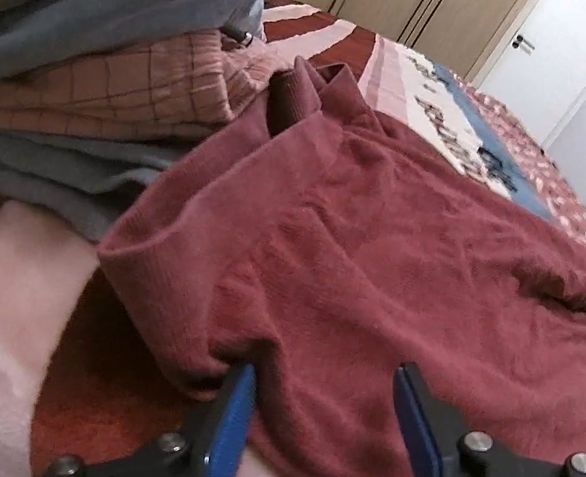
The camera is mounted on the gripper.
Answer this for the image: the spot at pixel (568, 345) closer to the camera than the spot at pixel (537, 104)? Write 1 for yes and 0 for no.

1

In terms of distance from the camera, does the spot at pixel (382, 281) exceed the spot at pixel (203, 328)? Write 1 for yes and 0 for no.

1

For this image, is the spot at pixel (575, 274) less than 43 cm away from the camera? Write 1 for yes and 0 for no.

1

